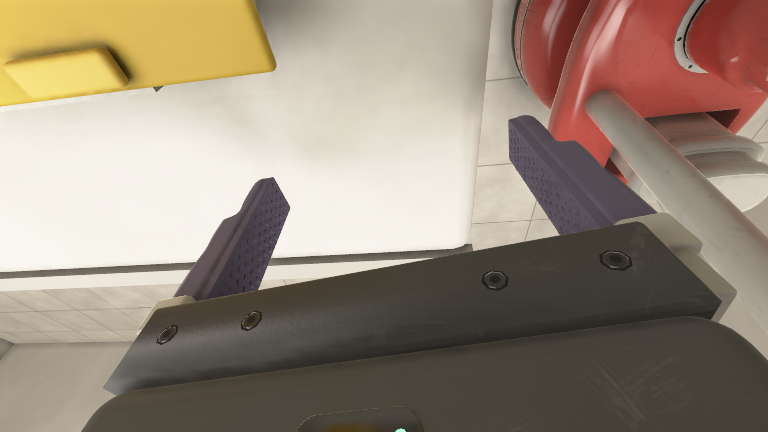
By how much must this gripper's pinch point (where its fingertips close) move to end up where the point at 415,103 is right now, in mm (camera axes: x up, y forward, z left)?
(33, 6, -13)

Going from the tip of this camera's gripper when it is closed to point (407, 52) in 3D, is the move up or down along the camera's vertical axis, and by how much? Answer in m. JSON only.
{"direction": "up", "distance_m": 0.050}

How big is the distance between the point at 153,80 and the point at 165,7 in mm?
26

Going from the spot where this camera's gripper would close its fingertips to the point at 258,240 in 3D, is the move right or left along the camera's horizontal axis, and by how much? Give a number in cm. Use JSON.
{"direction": "left", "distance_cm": 5.4}

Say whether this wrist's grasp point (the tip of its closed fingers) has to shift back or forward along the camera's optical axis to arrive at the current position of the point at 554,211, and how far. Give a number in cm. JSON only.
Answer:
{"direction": "back", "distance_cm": 4.8}

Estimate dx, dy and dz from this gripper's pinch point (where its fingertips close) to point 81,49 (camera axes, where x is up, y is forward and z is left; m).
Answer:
(0.030, -0.051, 0.099)

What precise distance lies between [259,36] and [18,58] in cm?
8.2

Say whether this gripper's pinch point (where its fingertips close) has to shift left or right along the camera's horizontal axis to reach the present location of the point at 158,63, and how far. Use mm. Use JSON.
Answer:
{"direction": "left", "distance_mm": 76}

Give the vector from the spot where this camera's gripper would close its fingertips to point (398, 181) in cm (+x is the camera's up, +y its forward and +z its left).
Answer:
(-0.2, 4.3, -0.7)

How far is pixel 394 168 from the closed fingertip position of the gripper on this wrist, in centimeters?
3.6

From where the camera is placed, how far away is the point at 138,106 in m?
0.164

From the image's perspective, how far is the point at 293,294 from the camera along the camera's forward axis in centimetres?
6.9

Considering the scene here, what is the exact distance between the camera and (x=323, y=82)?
151 millimetres

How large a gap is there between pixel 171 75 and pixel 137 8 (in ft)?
0.063

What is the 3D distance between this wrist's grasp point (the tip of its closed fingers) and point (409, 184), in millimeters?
46

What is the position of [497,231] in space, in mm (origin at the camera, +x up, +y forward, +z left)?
(-66, 1340, -484)

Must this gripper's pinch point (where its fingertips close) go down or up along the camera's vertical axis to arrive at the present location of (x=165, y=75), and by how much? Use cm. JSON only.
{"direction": "up", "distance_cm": 2.4}

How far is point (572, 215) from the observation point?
0.301 feet

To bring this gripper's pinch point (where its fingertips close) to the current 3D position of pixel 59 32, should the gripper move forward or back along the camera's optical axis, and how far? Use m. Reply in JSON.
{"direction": "back", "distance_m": 0.054}

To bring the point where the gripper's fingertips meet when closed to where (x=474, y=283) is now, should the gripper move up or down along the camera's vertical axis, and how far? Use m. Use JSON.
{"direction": "down", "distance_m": 0.036}
